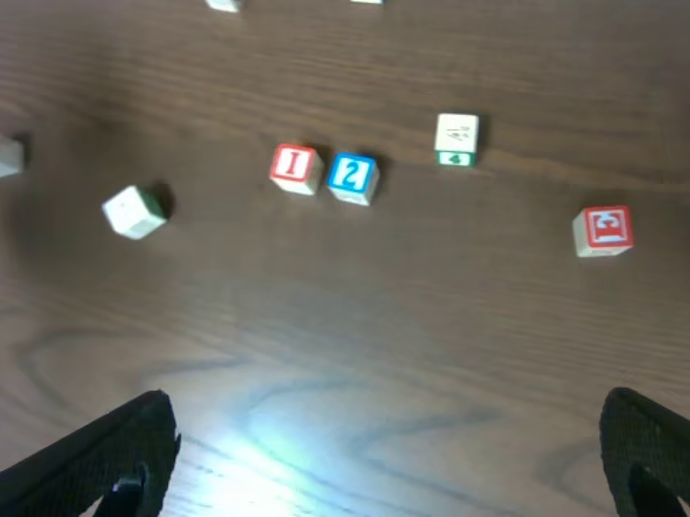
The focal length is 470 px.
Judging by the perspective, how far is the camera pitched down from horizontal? 73°
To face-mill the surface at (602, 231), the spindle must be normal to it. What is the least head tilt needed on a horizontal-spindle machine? 90°
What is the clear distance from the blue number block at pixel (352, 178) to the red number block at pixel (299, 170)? 15 millimeters
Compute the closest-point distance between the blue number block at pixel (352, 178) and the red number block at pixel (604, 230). 152 millimeters
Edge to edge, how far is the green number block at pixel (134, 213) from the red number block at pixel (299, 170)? 104 millimeters
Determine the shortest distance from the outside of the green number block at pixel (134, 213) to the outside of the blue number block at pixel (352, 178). 148 millimeters
